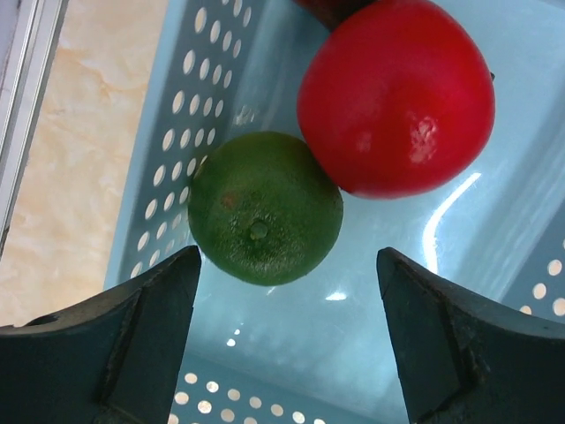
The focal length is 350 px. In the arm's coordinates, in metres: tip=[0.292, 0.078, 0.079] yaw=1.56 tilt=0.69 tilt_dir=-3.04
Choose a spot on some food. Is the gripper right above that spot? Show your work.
Food: at (266, 208)
Going straight down, the gripper lands at: (290, 252)
Offset right in the picture ≈ -0.010 m
Offset up in the picture ≈ 0.021 m
Picture right, in the arm's axes = (cos(yaw), sin(yaw)) = (cos(1.56), sin(1.56)) = (0.011, 1.000)
Picture up, in the arm's axes = (-sin(yaw), cos(yaw)) = (-1.000, 0.011)
Move = offset right × picture right + offset up × picture up = -0.010 × (0.011, 1.000) + 0.021 × (-1.000, 0.011) = (-0.021, -0.010) m
Goal = tip + move = (0.292, 0.078) + (-0.021, -0.010) = (0.271, 0.068) m
Length of the move = √((-0.021)² + (-0.010)²) = 0.023 m
Lined up (within 0.02 m)? 0.023 ≥ 0.02, so no
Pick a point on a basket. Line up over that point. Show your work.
Basket: at (297, 352)
Going straight down, the gripper lands at: (290, 252)
Offset right in the picture ≈ -0.002 m
Offset up in the picture ≈ -0.089 m
Picture right, in the arm's axes = (cos(yaw), sin(yaw)) = (cos(1.56), sin(1.56)) = (0.011, 1.000)
Picture up, in the arm's axes = (-sin(yaw), cos(yaw)) = (-1.000, 0.011)
Move = offset right × picture right + offset up × picture up = -0.002 × (0.011, 1.000) + (-0.089) × (-1.000, 0.011) = (0.089, -0.003) m
Goal = tip + move = (0.292, 0.078) + (0.089, -0.003) = (0.381, 0.075) m
Length of the move = √(0.089² + (-0.003)²) = 0.089 m
Already lined up (within 0.02 m)? 0.089 ≥ 0.02, so no
